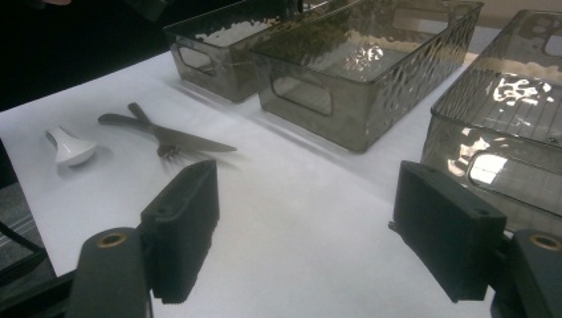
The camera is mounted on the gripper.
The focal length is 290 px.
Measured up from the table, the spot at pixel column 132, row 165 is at 0 millimeters.
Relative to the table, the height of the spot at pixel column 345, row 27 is 46 millimeters.
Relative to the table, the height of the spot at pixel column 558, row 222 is 30 millimeters.
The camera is 192 millimeters above the table.
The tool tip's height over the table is 112 millimeters.
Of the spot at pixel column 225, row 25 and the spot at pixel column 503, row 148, the spot at pixel column 503, row 148 is higher.
